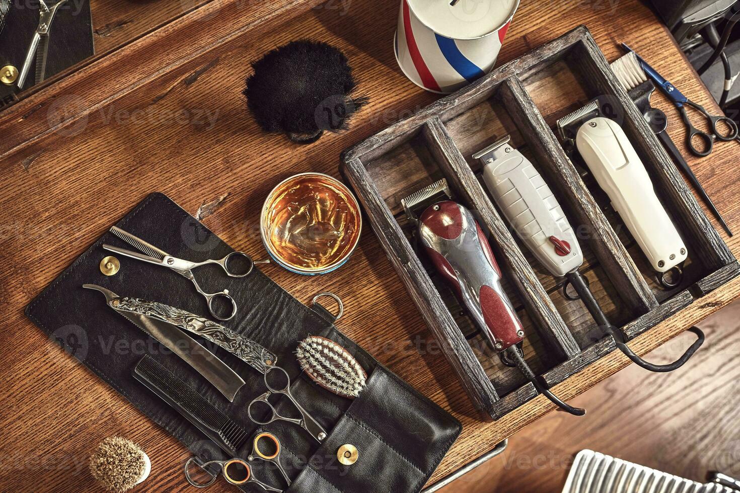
A string stretched from point (110, 365) to the black comb at (191, 406) would measure 92 millimetres.
The actual distance between the red and silver hair clipper at (473, 275) and point (21, 314) is close to 457 millimetres.
The camera depth at the red and silver hair clipper at (473, 275) is 724 millimetres.
The black comb is at a depth of 761 millimetres.
